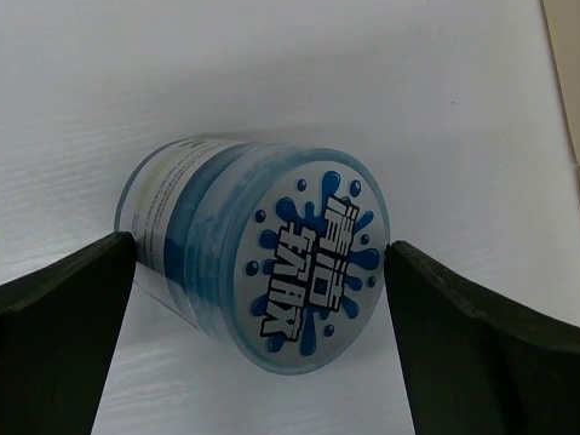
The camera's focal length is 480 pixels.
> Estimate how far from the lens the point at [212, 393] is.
0.206 metres.
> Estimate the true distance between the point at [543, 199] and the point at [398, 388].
0.110 metres.
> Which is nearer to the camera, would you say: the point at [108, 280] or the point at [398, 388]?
The point at [108, 280].
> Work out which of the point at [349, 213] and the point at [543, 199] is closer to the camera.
The point at [349, 213].
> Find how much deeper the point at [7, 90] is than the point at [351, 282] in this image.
0.049 metres.
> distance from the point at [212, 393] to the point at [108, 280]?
0.099 metres.
